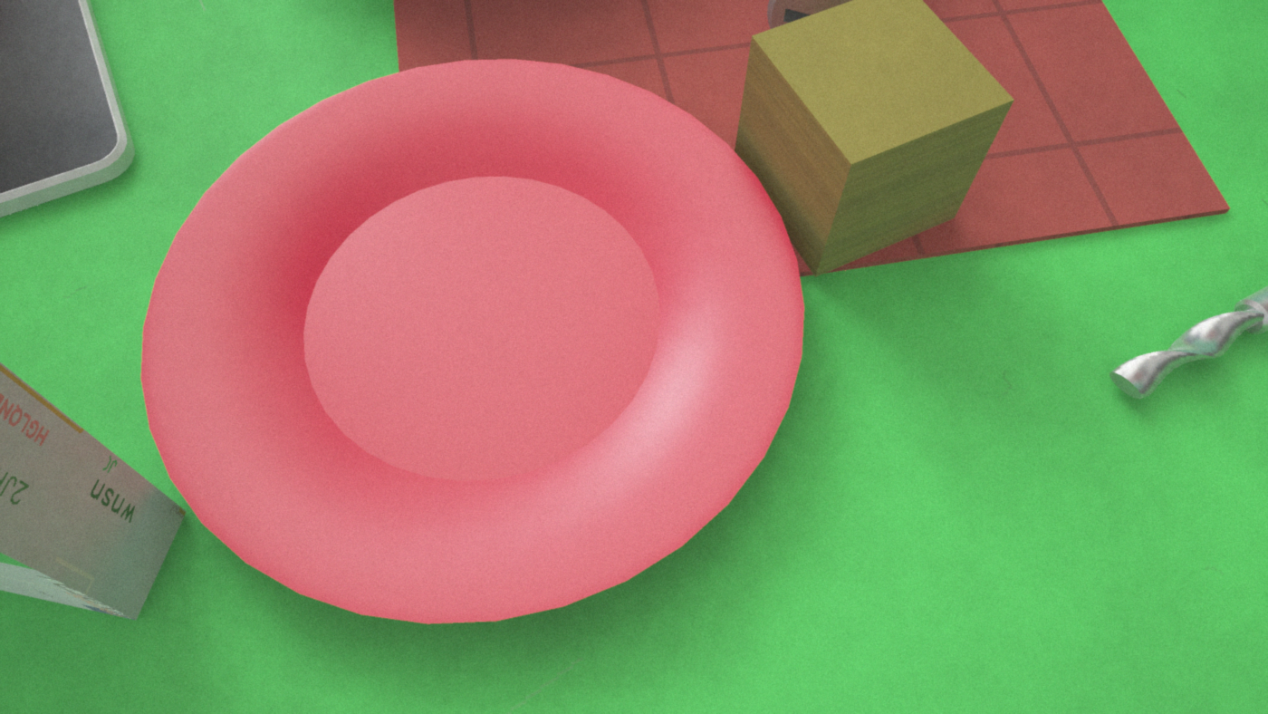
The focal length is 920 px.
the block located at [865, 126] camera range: 8.8 inches
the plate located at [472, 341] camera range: 9.6 inches
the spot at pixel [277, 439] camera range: 8.8 inches
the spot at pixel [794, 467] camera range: 9.2 inches
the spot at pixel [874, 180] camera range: 9.0 inches
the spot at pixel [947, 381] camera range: 9.7 inches
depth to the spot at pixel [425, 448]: 9.0 inches
